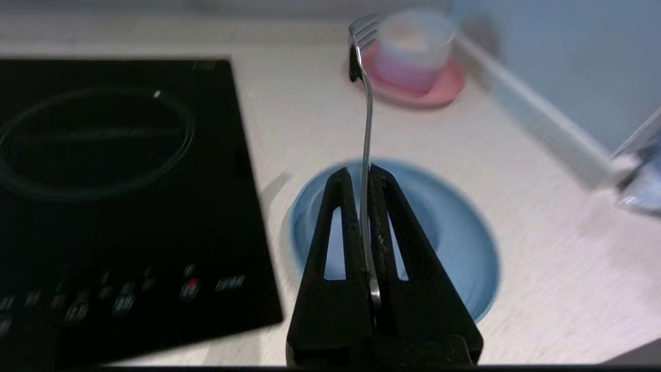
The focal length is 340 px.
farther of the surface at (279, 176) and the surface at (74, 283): The surface at (279, 176)
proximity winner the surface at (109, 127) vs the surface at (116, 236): The surface at (116, 236)
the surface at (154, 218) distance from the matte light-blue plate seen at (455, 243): 0.29m
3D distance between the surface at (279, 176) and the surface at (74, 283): 0.20m
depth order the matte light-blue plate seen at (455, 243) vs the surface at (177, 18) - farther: The surface at (177, 18)
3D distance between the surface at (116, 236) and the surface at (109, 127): 0.16m
